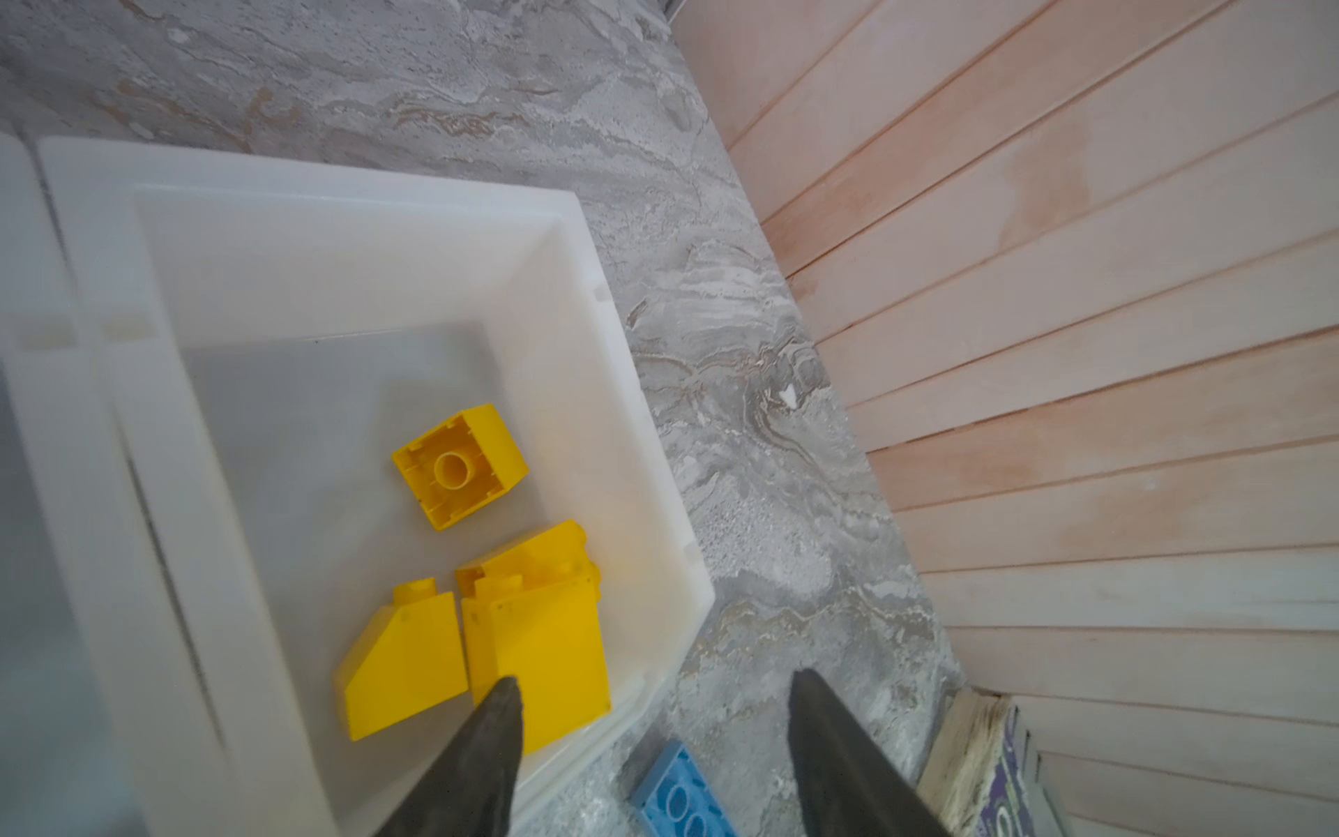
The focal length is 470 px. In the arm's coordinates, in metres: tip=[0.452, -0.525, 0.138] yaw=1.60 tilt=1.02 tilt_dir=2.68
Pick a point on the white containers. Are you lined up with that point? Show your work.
White containers: pixel (637, 405)
Where the gripper would land, going straight down: (546, 686)
Offset right in the picture: about 0.020 m
Offset up in the picture: about 0.079 m
Picture right, in the arm's axes = (cos(yaw), sin(yaw)) = (cos(1.60), sin(1.60)) = (-0.029, 1.000)
Picture up, in the arm's axes = (-sin(yaw), cos(yaw)) = (-1.000, -0.029)
Move = offset right * picture right + offset up * picture up = 0.020 * (-0.029, 1.000) + 0.079 * (-1.000, -0.029) = (-0.080, 0.018) m
New position = tip + move = (0.452, -0.525) + (-0.080, 0.018) = (0.372, -0.507) m
Distance to move = sqrt((-0.080)^2 + 0.018^2) = 0.082 m
Lined up (within 0.02 m)? 0.082 >= 0.02, so no
